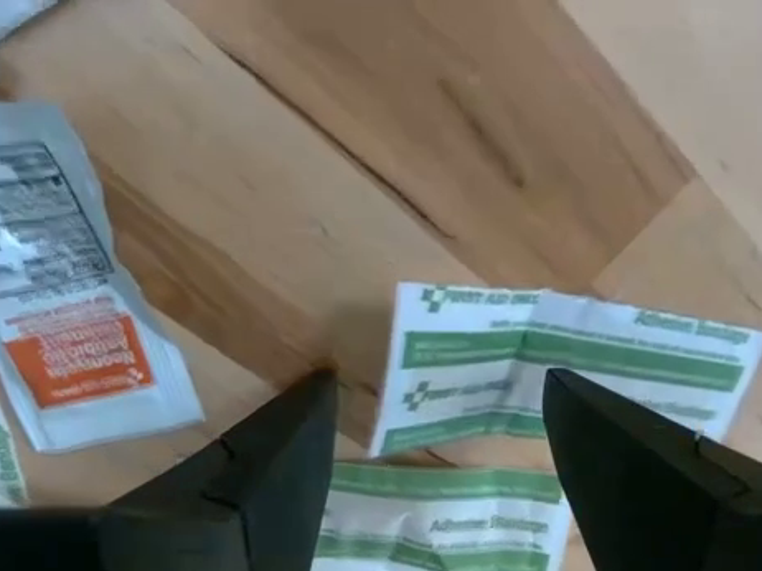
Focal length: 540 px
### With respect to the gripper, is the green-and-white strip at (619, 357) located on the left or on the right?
right

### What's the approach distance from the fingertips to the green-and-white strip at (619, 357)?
approx. 0.9 centimeters

